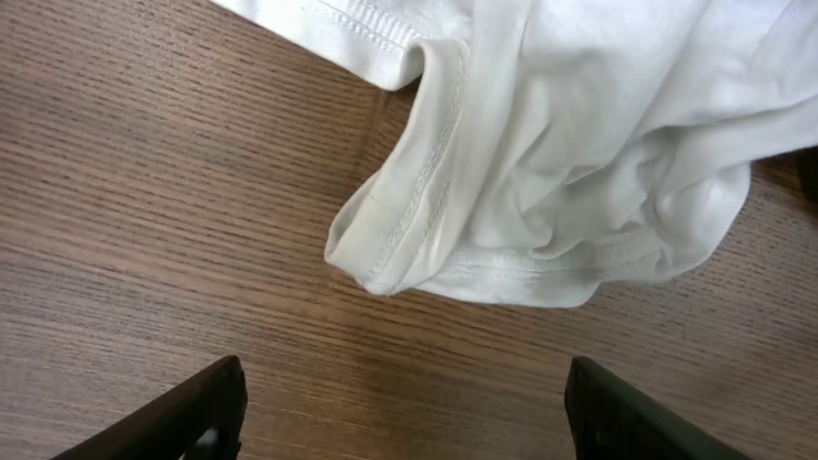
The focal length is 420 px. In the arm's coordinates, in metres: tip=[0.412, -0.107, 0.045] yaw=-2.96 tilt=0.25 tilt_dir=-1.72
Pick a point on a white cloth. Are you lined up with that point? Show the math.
White cloth: at (560, 183)
Where the gripper would land: (394, 289)
Gap right in the image: about 0.051 m
Gap up in the image: about 0.040 m
Image right, in the arm's axes = (cos(yaw), sin(yaw)) = (cos(-2.96), sin(-2.96)) = (-0.984, -0.181)
Image up, in the arm's axes = (-sin(yaw), cos(yaw)) = (0.181, -0.984)
Move = gap right * image right + gap up * image up = 0.051 * (-0.984, -0.181) + 0.040 * (0.181, -0.984) = (-0.043, -0.049) m
Goal = tip + move = (0.412, -0.107) + (-0.043, -0.049) = (0.369, -0.156) m
Distance to move = sqrt((-0.043)^2 + (-0.049)^2) = 0.065 m
Lined up (within 0.02 m)? 0.065 >= 0.02, so no
